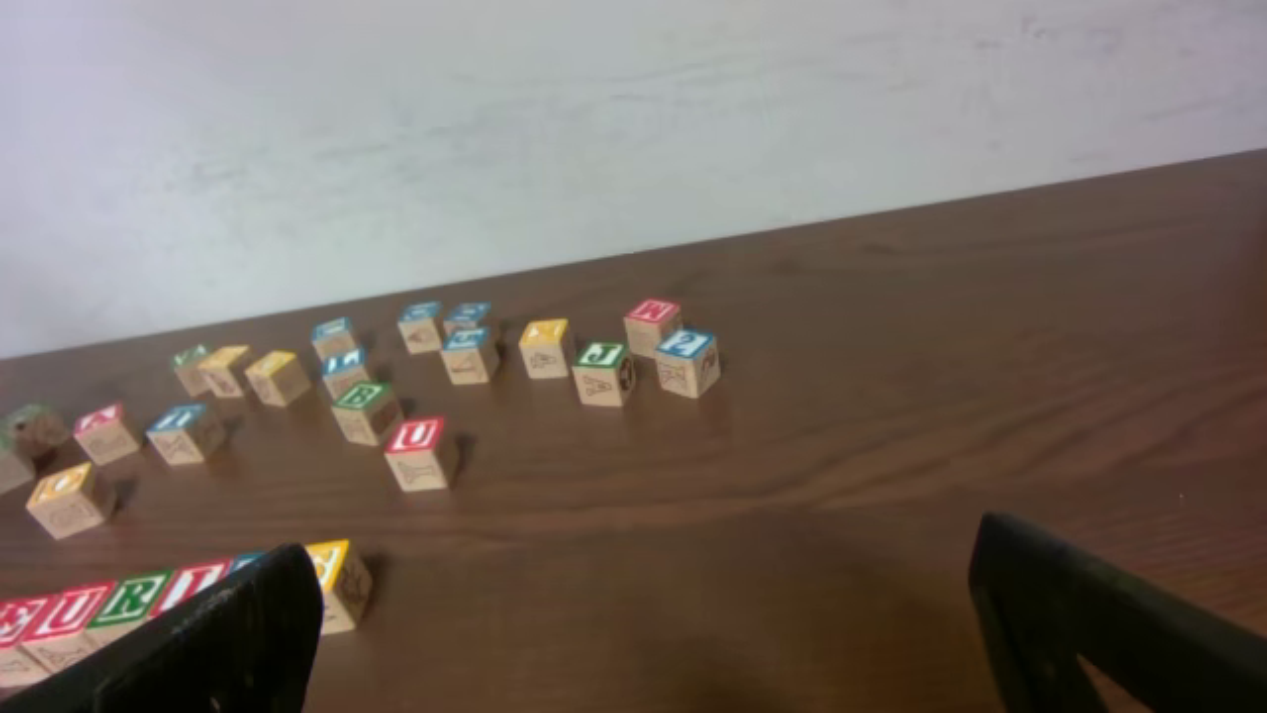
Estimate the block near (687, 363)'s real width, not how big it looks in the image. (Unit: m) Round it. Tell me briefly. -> Maybe 0.04m.
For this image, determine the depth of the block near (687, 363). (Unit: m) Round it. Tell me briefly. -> Around 0.39m.
